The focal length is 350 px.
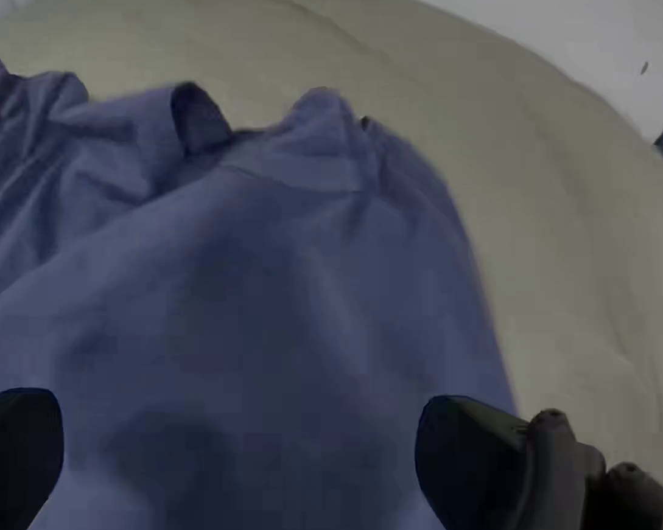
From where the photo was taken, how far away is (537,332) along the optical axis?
7.01 inches

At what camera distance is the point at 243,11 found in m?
0.31

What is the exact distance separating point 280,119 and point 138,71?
12.4 cm

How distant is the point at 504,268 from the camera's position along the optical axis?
195mm

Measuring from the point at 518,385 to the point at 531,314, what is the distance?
4.5 cm

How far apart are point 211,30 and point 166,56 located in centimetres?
7.3

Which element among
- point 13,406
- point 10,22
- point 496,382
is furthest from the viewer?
point 10,22

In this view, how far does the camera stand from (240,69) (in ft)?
0.77

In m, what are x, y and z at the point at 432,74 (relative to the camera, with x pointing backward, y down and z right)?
(-0.328, -0.197, 0.118)

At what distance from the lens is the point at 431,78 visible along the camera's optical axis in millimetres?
320

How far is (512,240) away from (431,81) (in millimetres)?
198

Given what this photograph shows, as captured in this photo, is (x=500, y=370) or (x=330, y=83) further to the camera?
(x=330, y=83)

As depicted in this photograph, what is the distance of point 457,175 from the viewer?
0.23 meters

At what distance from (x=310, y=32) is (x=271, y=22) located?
44 mm

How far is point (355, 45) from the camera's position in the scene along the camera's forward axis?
317mm

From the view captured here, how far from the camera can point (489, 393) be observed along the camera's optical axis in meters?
0.15

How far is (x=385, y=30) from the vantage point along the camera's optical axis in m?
0.38

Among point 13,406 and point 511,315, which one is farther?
point 511,315

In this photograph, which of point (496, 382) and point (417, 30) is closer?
point (496, 382)

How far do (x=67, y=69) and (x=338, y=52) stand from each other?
0.25 m

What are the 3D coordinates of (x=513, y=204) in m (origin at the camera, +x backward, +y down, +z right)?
(-0.235, -0.041, 0.136)

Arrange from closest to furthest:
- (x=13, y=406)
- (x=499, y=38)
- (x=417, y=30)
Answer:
(x=13, y=406)
(x=417, y=30)
(x=499, y=38)

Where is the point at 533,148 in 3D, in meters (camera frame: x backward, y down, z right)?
(-0.306, -0.109, 0.210)
